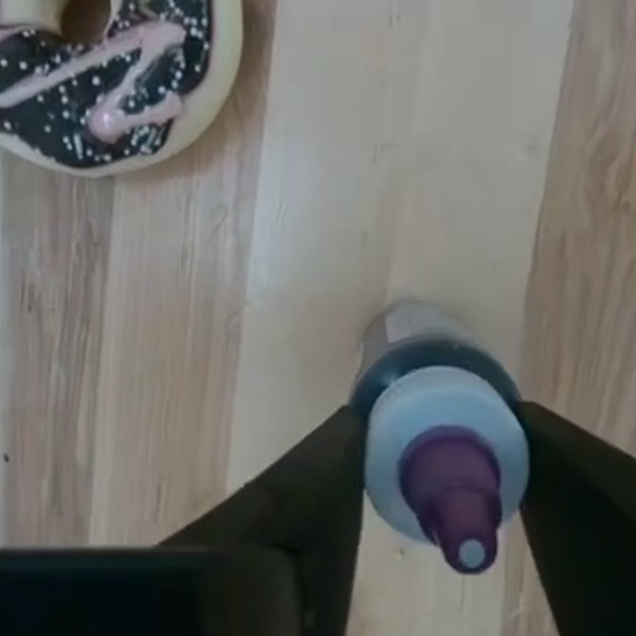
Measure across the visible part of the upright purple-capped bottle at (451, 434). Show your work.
True size ≈ 2.4 cm
Opposite edges: (368, 448), (520, 424)
Apparent size = √((520 - 368)² + (448 - 424)²) = 154 px
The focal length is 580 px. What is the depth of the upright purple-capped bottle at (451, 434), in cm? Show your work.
Distance from the camera = focal length · true size / apparent size = 580 · 2.4 / 154 = 9.0 cm
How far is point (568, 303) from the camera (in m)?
0.193
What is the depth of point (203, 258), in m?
0.187
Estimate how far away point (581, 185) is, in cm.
18.8
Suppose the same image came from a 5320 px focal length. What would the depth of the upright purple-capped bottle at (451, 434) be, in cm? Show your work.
Distance from the camera = focal length · true size / apparent size = 5320 · 2.4 / 154 = 82.9 cm
